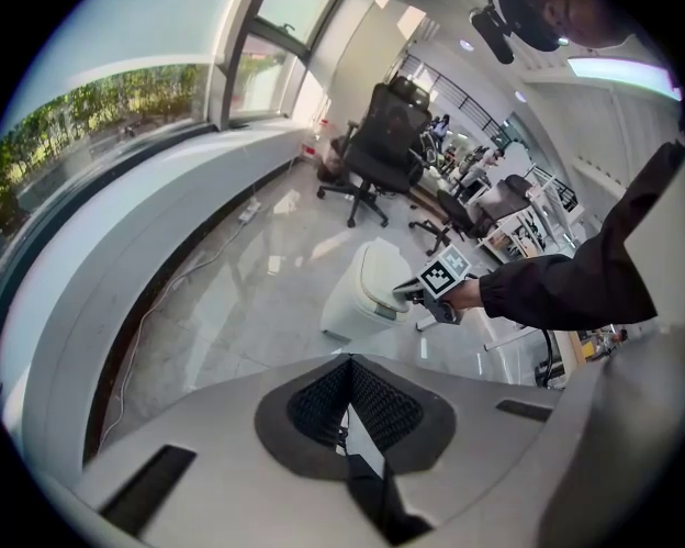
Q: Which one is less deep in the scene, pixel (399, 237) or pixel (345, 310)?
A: Pixel (345, 310).
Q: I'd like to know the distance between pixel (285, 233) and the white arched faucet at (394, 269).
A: I can't answer that: there isn't a white arched faucet in the photo.
